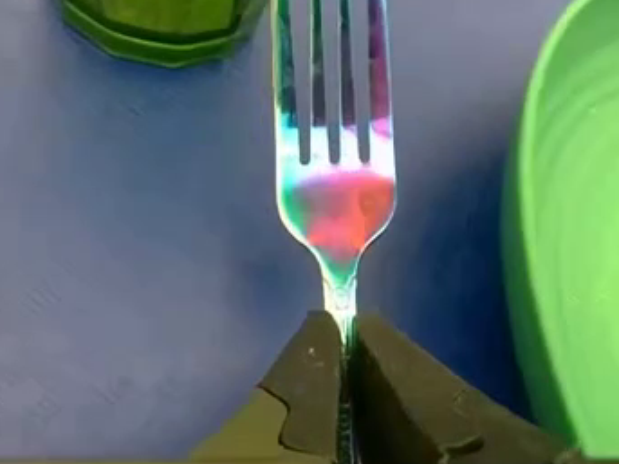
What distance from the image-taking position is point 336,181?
0.374ft

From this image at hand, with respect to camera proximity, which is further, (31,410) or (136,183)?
(136,183)

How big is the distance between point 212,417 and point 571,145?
12.9 cm

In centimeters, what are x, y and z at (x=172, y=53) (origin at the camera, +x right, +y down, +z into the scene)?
(-3.8, -4.9, 15.9)

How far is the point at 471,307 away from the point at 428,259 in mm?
17

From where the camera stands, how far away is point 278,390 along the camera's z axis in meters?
0.07

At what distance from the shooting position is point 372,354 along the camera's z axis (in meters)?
0.09

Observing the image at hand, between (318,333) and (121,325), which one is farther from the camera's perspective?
(121,325)

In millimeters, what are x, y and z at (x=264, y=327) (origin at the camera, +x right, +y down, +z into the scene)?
(-11, 23, 137)

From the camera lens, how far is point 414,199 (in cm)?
16.8

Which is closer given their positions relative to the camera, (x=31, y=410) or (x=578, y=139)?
(x=31, y=410)

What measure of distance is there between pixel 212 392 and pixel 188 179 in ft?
0.18

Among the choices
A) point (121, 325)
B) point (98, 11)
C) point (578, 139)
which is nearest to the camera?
point (121, 325)

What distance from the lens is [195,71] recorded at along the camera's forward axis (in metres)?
0.16

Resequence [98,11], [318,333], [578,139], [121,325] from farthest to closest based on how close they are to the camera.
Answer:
[578,139] > [98,11] > [121,325] > [318,333]

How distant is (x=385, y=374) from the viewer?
78 mm

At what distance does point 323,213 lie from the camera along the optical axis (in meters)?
0.11

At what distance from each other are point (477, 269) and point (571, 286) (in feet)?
0.08

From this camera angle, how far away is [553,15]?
227 millimetres

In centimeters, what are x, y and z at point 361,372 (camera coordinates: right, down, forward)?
(0.7, 2.1, 8.5)

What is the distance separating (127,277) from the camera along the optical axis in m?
0.13

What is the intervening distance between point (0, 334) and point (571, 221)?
0.492 ft
